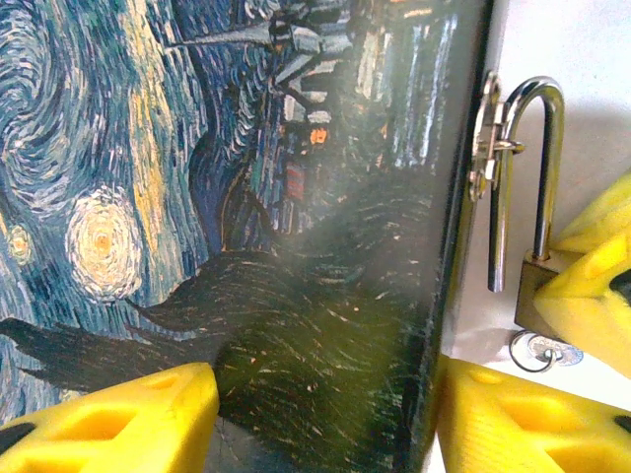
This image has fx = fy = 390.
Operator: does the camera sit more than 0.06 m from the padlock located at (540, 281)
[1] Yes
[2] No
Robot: 1
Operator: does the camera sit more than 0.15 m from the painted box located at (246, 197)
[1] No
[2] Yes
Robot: 1
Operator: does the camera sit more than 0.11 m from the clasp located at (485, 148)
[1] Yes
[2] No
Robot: 2
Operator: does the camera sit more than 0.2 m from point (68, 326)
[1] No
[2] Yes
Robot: 1
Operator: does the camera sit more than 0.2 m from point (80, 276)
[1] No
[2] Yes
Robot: 1
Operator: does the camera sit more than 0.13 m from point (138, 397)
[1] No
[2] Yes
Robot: 1
